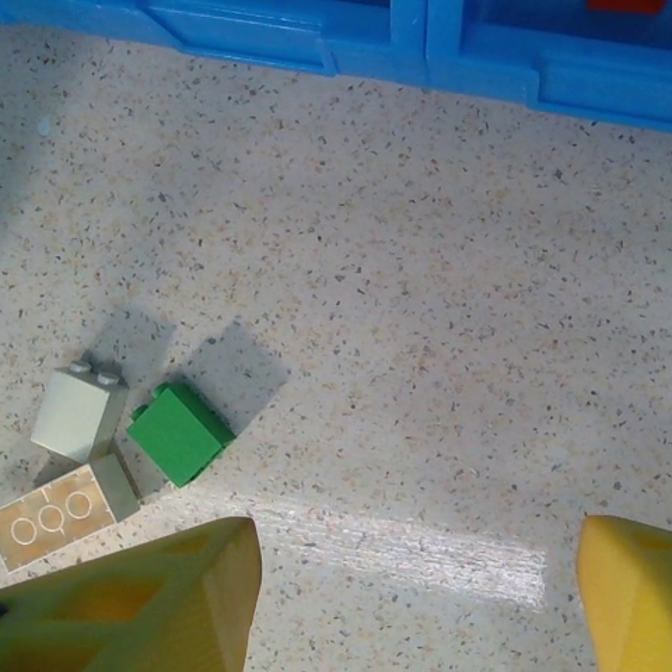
Query: If the gripper were moved to the right, would it end up farther from the loose green brick at pixel 179,433?
Result: yep
Query: Looking at this image, would you say the small cream brick at pixel 79,410 sits more than 10 cm from the gripper's fingertips in a direct line?
Result: yep
Query: With the long cream brick at pixel 46,515 as the goal, is the required motion of the loose green brick at pixel 179,433 to the left or to the right in the image?
Result: left
Query: Down or up in the picture: which way must the long cream brick at pixel 46,515 go to end up at the small cream brick at pixel 79,410?
Result: up
